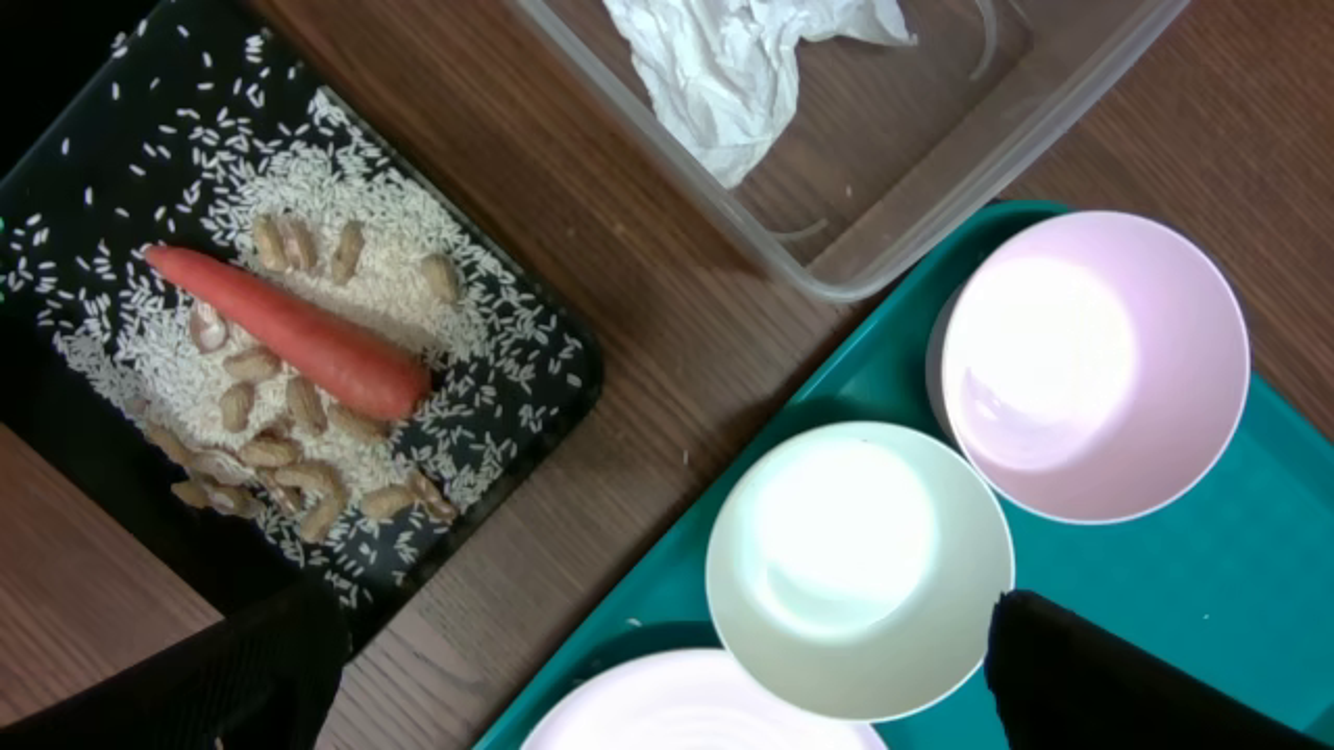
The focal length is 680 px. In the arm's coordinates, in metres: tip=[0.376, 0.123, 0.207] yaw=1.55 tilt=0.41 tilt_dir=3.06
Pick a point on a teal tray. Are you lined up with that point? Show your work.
Teal tray: at (1201, 580)
Going straight down, the gripper lands at: (654, 429)
Error right in the image: about 0.252 m
Error up in the image: about -0.068 m
Image right, in the arm's axes = (cos(yaw), sin(yaw)) = (cos(1.55), sin(1.55)) = (0.021, 1.000)
Image up, in the arm's axes = (-sin(yaw), cos(yaw)) = (-1.000, 0.021)
Move = error right * image right + error up * image up = 0.252 * (0.021, 1.000) + (-0.068) * (-1.000, 0.021) = (0.073, 0.251) m
Target = tip + move = (0.376, 0.123) + (0.073, 0.251) = (0.449, 0.374) m
Distance to move = sqrt(0.073^2 + 0.251^2) = 0.261 m
Lined up (within 0.02 m)? 0.261 >= 0.02, so no
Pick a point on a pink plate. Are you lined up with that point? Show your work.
Pink plate: at (678, 701)
Going straight down, the gripper lands at: (654, 429)
Error right in the image: about 0.013 m
Error up in the image: about -0.124 m
Image right, in the arm's axes = (cos(yaw), sin(yaw)) = (cos(1.55), sin(1.55)) = (0.021, 1.000)
Image up, in the arm's axes = (-sin(yaw), cos(yaw)) = (-1.000, 0.021)
Move = error right * image right + error up * image up = 0.013 * (0.021, 1.000) + (-0.124) * (-1.000, 0.021) = (0.124, 0.010) m
Target = tip + move = (0.376, 0.123) + (0.124, 0.010) = (0.500, 0.133) m
Distance to move = sqrt(0.124^2 + 0.010^2) = 0.124 m
Lined up (within 0.02 m)? 0.124 >= 0.02, so no
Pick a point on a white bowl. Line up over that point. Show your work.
White bowl: at (859, 571)
Going straight down, the gripper lands at: (654, 429)
Error right in the image: about 0.091 m
Error up in the image: about -0.061 m
Image right, in the arm's axes = (cos(yaw), sin(yaw)) = (cos(1.55), sin(1.55)) = (0.021, 1.000)
Image up, in the arm's axes = (-sin(yaw), cos(yaw)) = (-1.000, 0.021)
Move = error right * image right + error up * image up = 0.091 * (0.021, 1.000) + (-0.061) * (-1.000, 0.021) = (0.063, 0.090) m
Target = tip + move = (0.376, 0.123) + (0.063, 0.090) = (0.439, 0.213) m
Distance to move = sqrt(0.063^2 + 0.090^2) = 0.110 m
Lined up before moving (within 0.02 m)? 0.110 >= 0.02, so no
